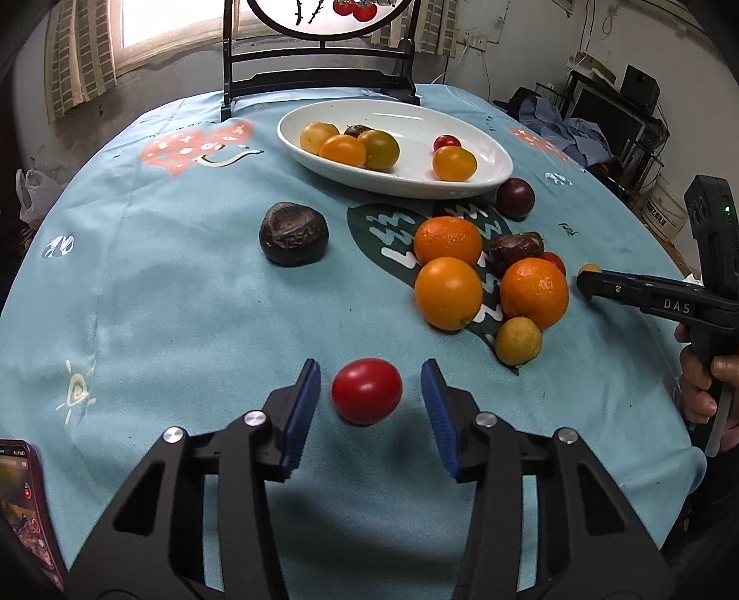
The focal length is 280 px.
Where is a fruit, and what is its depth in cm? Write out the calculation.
Pixel: (447, 290)
Edges: (429, 323), (466, 263)
Apparent size = sqrt((466 - 429)**2 + (323 - 263)**2) = 70 px
Physical size ~ 3.7 cm
Distance from the camera = focal length * physical size / apparent size = 280 * 3.7 / 70 = 14.8 cm
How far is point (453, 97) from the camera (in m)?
0.55
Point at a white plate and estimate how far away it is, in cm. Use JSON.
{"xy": [414, 126], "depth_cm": 34.3}
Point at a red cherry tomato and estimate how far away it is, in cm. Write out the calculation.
Pixel: (368, 388)
Edges: (334, 403), (401, 378)
Apparent size = sqrt((401 - 334)**2 + (403 - 378)**2) = 72 px
Physical size ~ 3.0 cm
Distance from the camera = focal length * physical size / apparent size = 280 * 3.0 / 72 = 11.7 cm
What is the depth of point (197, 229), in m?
0.18
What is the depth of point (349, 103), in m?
0.33
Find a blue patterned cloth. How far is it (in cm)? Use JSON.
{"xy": [147, 315], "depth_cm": 13.5}
